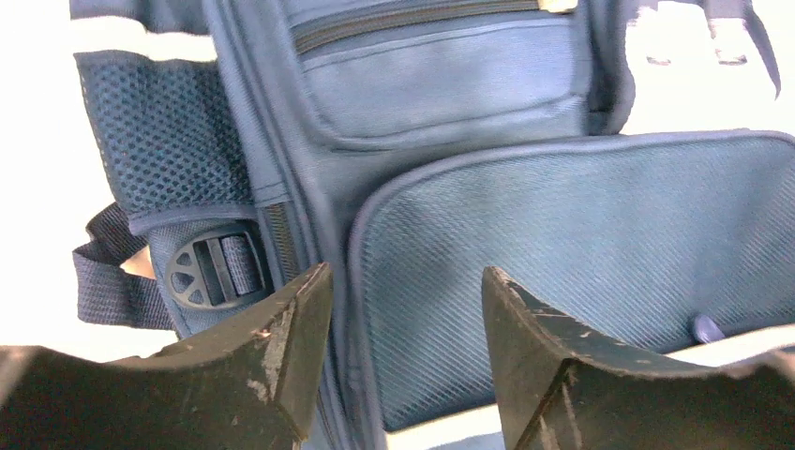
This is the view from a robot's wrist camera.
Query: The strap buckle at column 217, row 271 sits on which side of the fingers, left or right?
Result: It's left for the strap buckle at column 217, row 271.
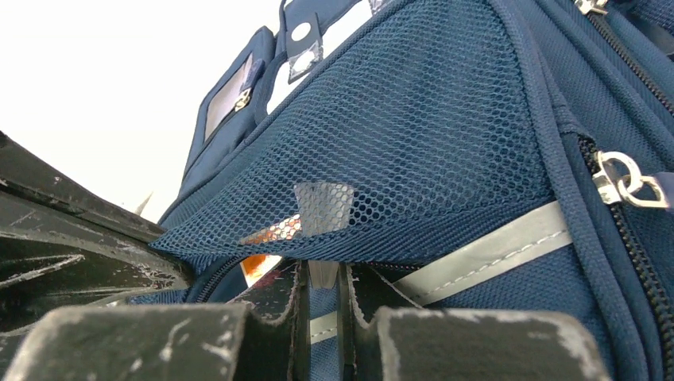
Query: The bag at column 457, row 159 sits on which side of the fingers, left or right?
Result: It's right for the bag at column 457, row 159.
